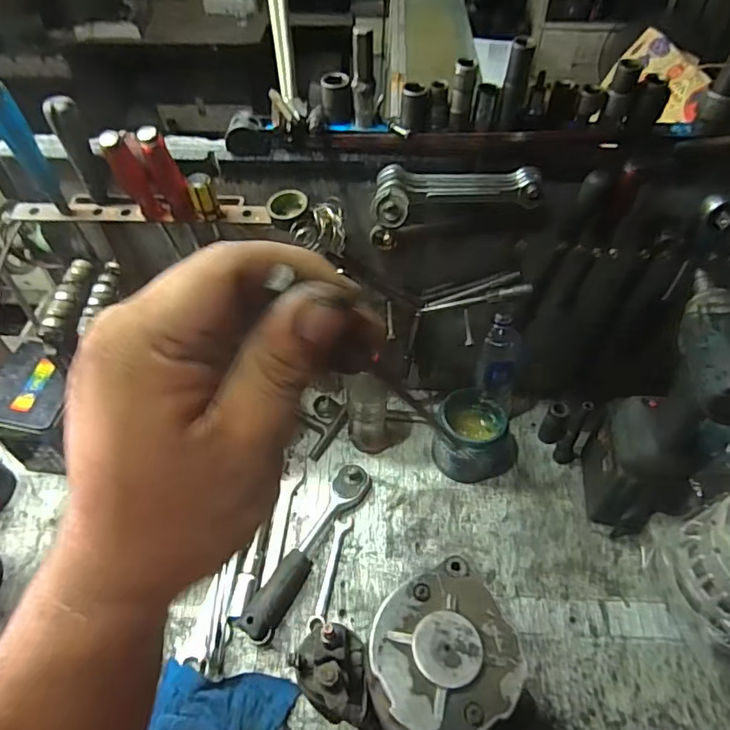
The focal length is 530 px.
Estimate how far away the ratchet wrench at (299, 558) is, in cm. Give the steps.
Edge pixels: (362, 467), (248, 636)
Physical size across the view ~ 25.5 cm
Size in the image = sqrt((362 - 248)**2 + (636 - 467)**2) = 204 px
Distance = focal length * physical size / size in the image = 530 * 25.5 / 204 = 66.2 cm
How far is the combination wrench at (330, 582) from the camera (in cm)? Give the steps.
Edge pixels: (346, 519), (315, 626)
Physical size across the view ~ 13.8 cm
Size in the image = sqrt((346 - 315)**2 + (626 - 519)**2) = 111 px
Distance = focal length * physical size / size in the image = 530 * 13.8 / 111 = 65.9 cm
